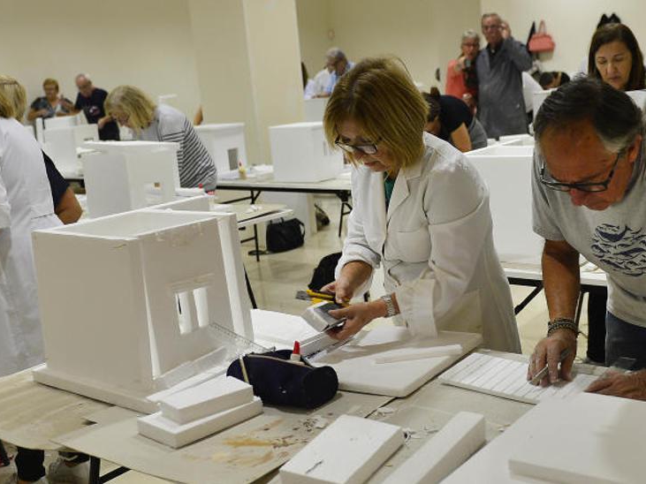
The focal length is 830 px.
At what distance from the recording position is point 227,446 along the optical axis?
1538 mm

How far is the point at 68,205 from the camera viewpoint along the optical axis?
3.42 meters

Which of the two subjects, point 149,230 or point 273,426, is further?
point 149,230

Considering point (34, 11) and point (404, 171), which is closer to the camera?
point (404, 171)

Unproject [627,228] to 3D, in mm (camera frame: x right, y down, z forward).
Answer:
(614, -28, 1623)

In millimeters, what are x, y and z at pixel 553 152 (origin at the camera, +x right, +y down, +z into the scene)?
(414, -162, 1461)

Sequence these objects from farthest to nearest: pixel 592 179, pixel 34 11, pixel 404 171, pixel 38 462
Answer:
pixel 34 11 → pixel 38 462 → pixel 404 171 → pixel 592 179

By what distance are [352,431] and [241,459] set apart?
0.21m

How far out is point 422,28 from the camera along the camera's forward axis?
13.7 m

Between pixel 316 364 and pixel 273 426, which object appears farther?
pixel 316 364

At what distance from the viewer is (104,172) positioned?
4.20m

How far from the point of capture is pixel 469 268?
81.5 inches

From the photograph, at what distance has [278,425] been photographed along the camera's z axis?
1611mm

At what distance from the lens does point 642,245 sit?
1631mm

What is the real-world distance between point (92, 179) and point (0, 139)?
1.34 m

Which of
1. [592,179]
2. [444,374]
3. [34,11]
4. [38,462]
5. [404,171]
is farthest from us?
[34,11]

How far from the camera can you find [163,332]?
1849mm

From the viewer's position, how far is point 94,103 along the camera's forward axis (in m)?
11.0

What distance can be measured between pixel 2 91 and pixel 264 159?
4451mm

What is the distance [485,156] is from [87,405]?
1.71 meters

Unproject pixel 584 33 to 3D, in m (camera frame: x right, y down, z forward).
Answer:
(3.40, -2.73, 10.54)

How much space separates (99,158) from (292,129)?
5.36 feet

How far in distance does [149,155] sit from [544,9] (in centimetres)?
805
